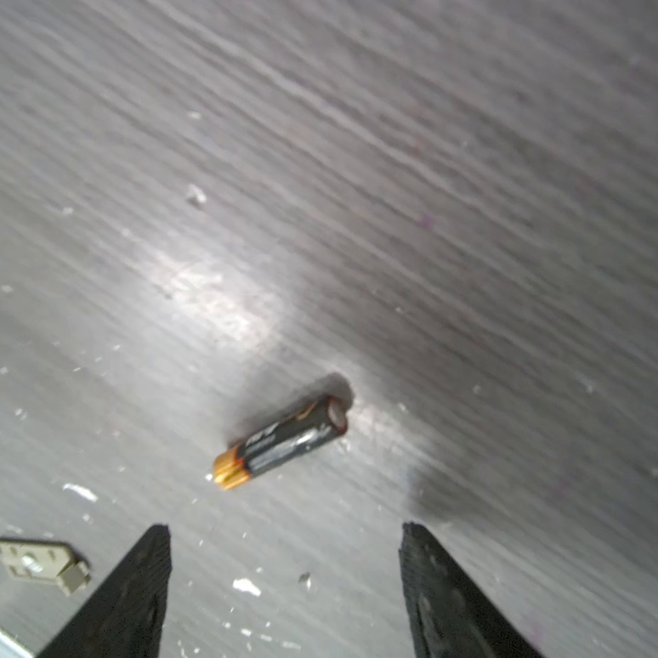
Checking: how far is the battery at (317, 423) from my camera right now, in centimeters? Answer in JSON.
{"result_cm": 9.2}
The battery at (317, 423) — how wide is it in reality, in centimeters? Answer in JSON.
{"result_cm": 1.0}
